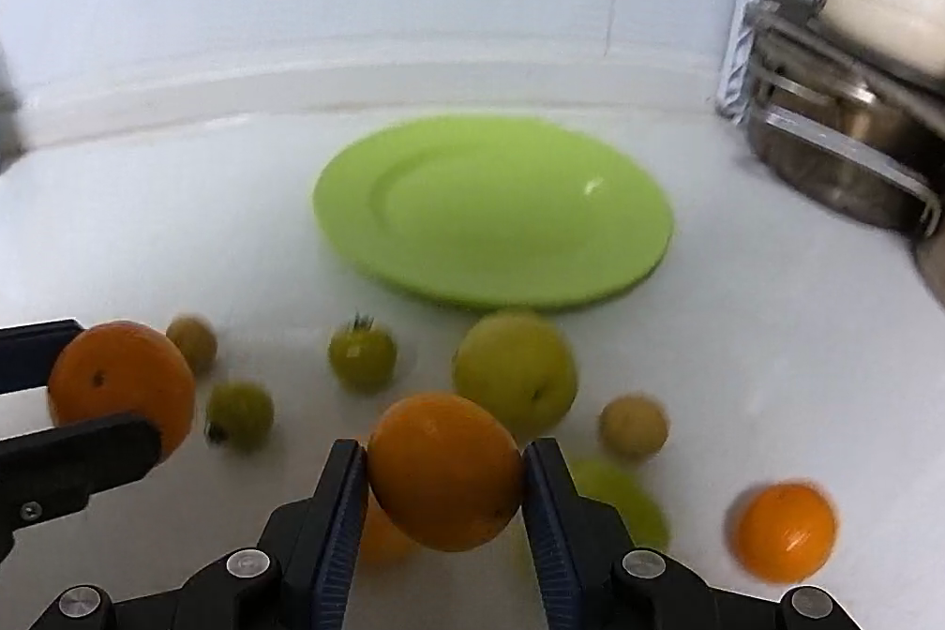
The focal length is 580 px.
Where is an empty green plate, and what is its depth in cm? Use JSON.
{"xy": [492, 213], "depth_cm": 36.0}
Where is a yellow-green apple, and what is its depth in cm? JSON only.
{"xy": [515, 368], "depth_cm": 21.3}
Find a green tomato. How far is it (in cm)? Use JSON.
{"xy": [361, 354], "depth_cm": 24.2}
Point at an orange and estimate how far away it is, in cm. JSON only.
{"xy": [785, 530], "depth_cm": 16.4}
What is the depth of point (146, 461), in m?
0.122
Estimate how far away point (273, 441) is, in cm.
23.2
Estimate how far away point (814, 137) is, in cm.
34.3
